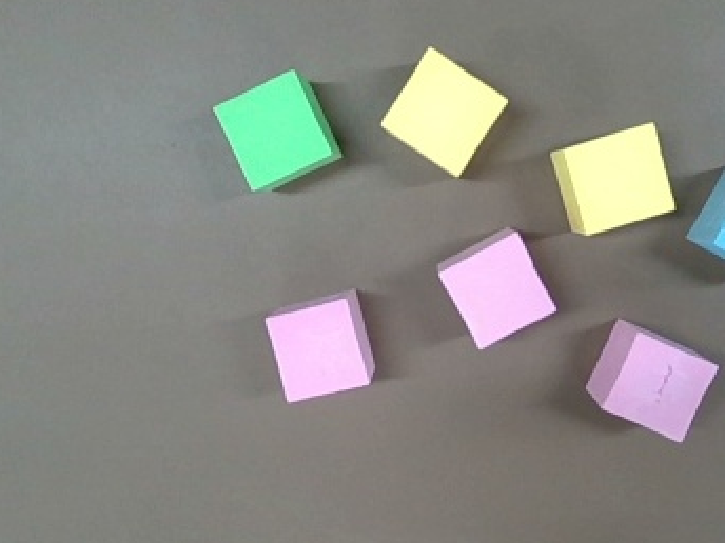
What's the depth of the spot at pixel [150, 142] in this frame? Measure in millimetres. 624mm
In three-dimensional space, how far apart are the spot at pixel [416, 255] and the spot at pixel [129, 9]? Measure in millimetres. 272mm
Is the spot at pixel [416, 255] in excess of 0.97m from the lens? No
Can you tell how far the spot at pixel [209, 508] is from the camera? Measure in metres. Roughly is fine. 0.65m
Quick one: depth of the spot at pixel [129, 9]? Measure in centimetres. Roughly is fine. 62cm
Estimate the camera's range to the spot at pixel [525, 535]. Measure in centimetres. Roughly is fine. 63cm
